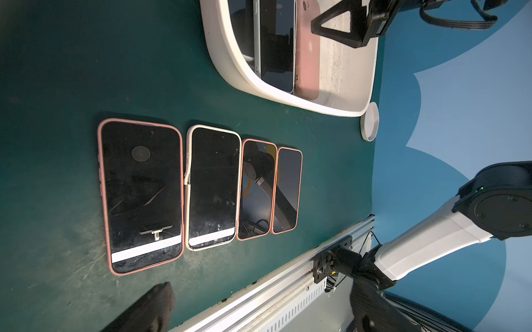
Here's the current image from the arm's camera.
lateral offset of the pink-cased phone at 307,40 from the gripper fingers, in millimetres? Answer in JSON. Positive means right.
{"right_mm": 75}

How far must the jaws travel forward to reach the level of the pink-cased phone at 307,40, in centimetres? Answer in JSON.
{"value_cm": 31.3}

